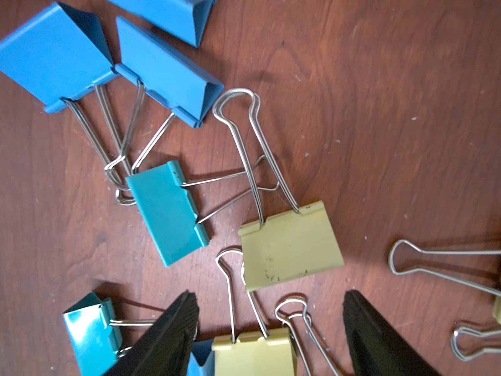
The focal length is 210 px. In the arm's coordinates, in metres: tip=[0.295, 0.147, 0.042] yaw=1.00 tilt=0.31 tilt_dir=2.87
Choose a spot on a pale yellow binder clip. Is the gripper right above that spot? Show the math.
Pale yellow binder clip: pixel (307, 240)
Going straight down, the gripper lands at: (275, 285)
Offset right in the picture ≈ 0.016 m
Offset up in the picture ≈ 0.020 m
Picture right, in the arm's axes = (cos(yaw), sin(yaw)) = (cos(1.00), sin(1.00)) = (0.540, 0.841)
Picture up, in the arm's axes = (-sin(yaw), cos(yaw)) = (-0.841, 0.540)
Move = offset right * picture right + offset up * picture up = 0.016 * (0.540, 0.841) + 0.020 * (-0.841, 0.540) = (-0.008, 0.024) m
Target = tip + move = (0.295, 0.147) + (-0.008, 0.024) = (0.287, 0.171) m
Length of the move = sqrt((-0.008)^2 + 0.024^2) = 0.025 m
Lined up (within 0.02 m)? 0.025 >= 0.02, so no
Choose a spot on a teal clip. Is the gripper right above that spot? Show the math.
Teal clip: pixel (96, 338)
Going straight down, the gripper lands at: (275, 285)
Offset right in the picture ≈ -0.115 m
Offset up in the picture ≈ -0.049 m
Picture right, in the arm's axes = (cos(yaw), sin(yaw)) = (cos(1.00), sin(1.00)) = (0.540, 0.841)
Picture up, in the arm's axes = (-sin(yaw), cos(yaw)) = (-0.841, 0.540)
Move = offset right * picture right + offset up * picture up = -0.115 * (0.540, 0.841) + (-0.049) * (-0.841, 0.540) = (-0.021, -0.123) m
Target = tip + move = (0.295, 0.147) + (-0.021, -0.123) = (0.274, 0.024) m
Length of the move = sqrt((-0.021)^2 + (-0.123)^2) = 0.125 m
Lined up (within 0.02 m)? 0.125 >= 0.02, so no
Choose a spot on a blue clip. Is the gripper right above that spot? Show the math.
Blue clip: pixel (54, 55)
Going straight down, the gripper lands at: (275, 285)
Offset right in the picture ≈ -0.112 m
Offset up in the picture ≈ 0.106 m
Picture right, in the arm's axes = (cos(yaw), sin(yaw)) = (cos(1.00), sin(1.00)) = (0.540, 0.841)
Picture up, in the arm's axes = (-sin(yaw), cos(yaw)) = (-0.841, 0.540)
Move = offset right * picture right + offset up * picture up = -0.112 * (0.540, 0.841) + 0.106 * (-0.841, 0.540) = (-0.150, -0.037) m
Target = tip + move = (0.295, 0.147) + (-0.150, -0.037) = (0.145, 0.110) m
Length of the move = sqrt((-0.150)^2 + (-0.037)^2) = 0.154 m
Lined up (within 0.02 m)? 0.154 >= 0.02, so no
